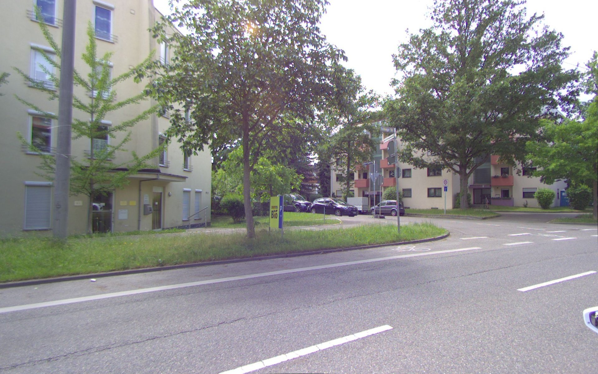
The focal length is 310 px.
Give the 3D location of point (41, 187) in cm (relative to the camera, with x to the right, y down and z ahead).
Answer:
(-1182, -8, 1393)

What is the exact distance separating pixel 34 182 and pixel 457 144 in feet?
111

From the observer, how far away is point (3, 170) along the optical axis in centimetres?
1310

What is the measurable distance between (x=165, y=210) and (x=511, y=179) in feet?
134

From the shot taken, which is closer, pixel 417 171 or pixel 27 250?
pixel 27 250

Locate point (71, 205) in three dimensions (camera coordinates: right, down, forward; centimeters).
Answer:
(-1087, 73, 1451)

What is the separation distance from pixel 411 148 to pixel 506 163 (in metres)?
11.9

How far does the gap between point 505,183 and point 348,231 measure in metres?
38.3

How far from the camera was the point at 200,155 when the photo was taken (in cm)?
2284

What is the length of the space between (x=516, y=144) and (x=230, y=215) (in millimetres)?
25829

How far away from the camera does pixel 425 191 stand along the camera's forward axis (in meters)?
41.4

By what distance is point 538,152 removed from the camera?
22690 mm

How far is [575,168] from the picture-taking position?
65.1ft

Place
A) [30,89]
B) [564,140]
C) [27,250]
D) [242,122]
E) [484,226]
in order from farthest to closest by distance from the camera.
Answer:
[564,140] > [484,226] > [30,89] > [242,122] > [27,250]

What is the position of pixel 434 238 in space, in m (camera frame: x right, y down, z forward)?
(5.00, 1.78, 11.50)

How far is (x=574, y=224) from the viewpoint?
56.4ft

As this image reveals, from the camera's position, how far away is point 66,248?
7.38 m

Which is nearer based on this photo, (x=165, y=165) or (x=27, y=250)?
(x=27, y=250)

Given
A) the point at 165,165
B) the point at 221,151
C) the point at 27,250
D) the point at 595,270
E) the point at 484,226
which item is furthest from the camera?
the point at 221,151

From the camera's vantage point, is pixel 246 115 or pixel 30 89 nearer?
pixel 246 115

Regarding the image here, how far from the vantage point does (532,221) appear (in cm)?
1920

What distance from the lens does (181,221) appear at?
803 inches

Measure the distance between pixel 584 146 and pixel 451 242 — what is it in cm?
1975
